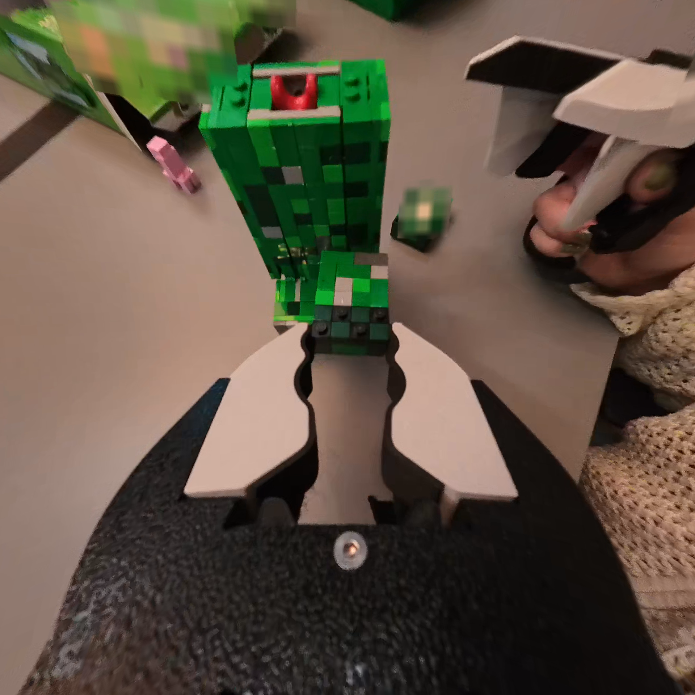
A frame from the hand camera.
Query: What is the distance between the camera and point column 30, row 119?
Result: It's 317 millimetres away.
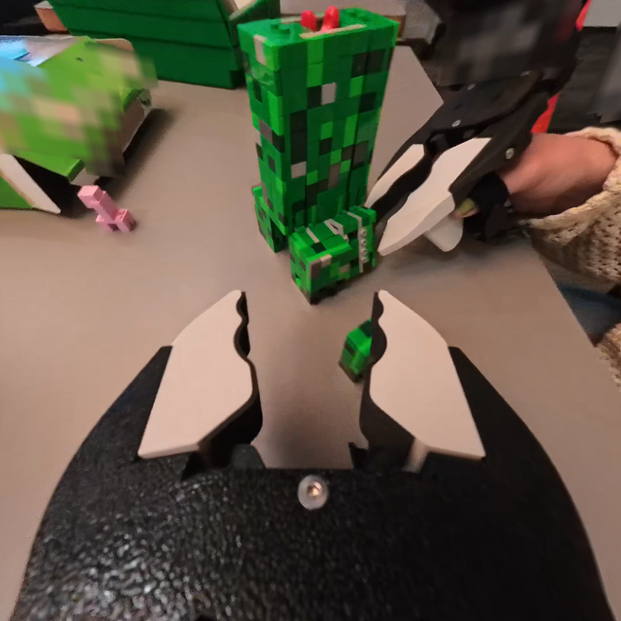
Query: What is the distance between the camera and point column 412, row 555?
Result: It's 42 millimetres away.
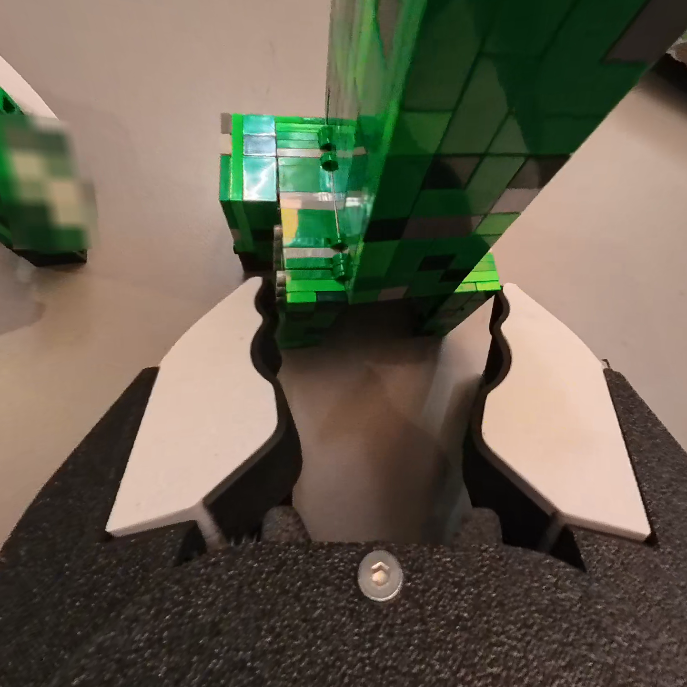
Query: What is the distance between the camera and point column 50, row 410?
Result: It's 141 millimetres away.
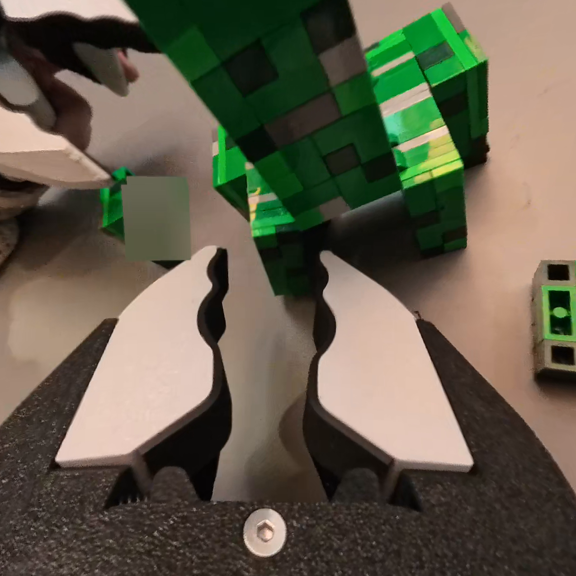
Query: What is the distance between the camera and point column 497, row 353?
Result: It's 125 millimetres away.
